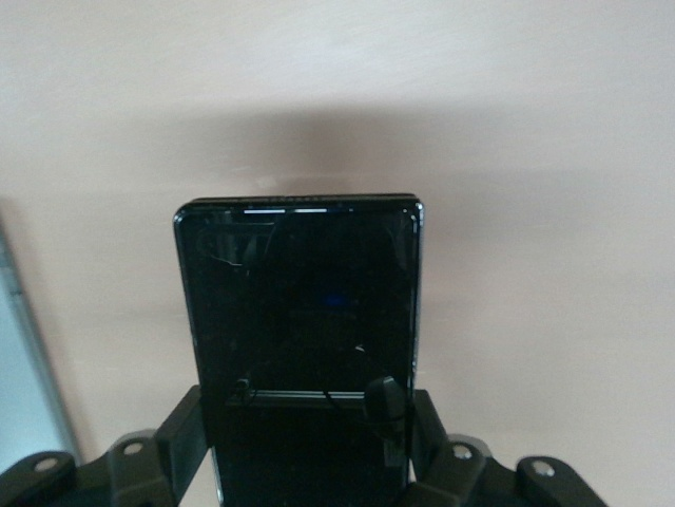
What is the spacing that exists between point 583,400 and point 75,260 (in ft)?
0.97

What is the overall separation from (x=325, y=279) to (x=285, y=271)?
1.2 cm

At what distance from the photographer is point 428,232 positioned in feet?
0.66

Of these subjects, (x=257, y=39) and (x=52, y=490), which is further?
(x=257, y=39)

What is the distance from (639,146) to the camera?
0.600 ft

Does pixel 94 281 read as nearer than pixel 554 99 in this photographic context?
No

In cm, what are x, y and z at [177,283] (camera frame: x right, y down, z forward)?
(-8.6, 1.5, 21.6)

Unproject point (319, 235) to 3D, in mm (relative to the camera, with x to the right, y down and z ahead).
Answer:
(-6, -6, 116)

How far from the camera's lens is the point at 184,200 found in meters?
0.20

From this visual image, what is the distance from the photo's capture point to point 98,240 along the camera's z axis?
20.9 cm

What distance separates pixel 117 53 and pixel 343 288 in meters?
0.15

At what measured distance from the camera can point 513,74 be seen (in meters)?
0.17

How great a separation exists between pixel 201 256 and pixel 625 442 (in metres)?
0.27

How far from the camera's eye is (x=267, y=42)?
0.17 meters

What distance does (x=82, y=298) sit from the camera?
22.2 cm

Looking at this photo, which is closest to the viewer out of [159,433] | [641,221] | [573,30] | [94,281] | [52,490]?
[52,490]

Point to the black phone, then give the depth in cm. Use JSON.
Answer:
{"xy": [301, 306], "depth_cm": 12.3}

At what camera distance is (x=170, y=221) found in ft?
0.67
